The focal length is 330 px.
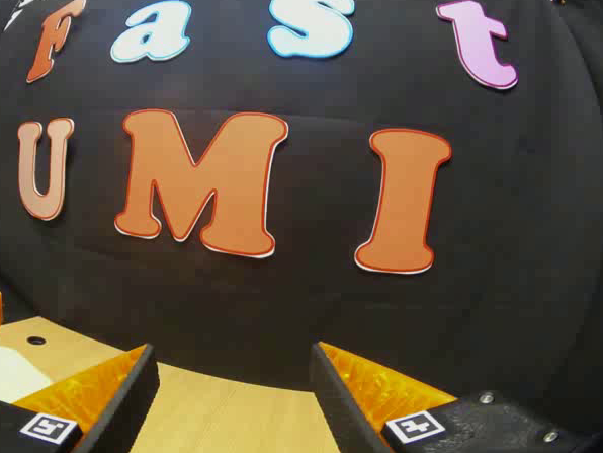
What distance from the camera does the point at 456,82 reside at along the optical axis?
1.798 feet

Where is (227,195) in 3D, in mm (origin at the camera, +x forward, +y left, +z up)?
(605, 141, 68)

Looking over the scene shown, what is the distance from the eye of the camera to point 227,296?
25.11 inches

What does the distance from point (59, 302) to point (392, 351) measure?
0.85 m

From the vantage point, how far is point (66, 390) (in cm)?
8.3

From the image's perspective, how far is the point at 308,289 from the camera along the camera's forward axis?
0.62 metres

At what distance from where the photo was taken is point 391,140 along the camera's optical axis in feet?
1.87

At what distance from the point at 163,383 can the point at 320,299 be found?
0.41m

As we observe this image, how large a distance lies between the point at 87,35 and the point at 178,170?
1.846 feet

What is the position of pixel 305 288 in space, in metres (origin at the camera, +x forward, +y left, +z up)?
(0.621, -0.010, -0.135)

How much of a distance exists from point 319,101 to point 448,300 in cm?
51.0

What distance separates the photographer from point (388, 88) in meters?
0.56

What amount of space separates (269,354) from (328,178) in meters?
0.43

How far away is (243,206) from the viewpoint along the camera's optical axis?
23.85 inches

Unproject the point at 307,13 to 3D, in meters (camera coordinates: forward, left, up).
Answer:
(0.553, -0.040, 0.505)

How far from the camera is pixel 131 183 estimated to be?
0.62 metres

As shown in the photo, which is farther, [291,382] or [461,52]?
[291,382]

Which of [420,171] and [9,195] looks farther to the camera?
[9,195]

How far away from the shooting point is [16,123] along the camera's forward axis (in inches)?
24.85

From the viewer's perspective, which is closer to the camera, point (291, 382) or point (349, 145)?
point (349, 145)

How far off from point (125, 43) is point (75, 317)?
32.90 inches
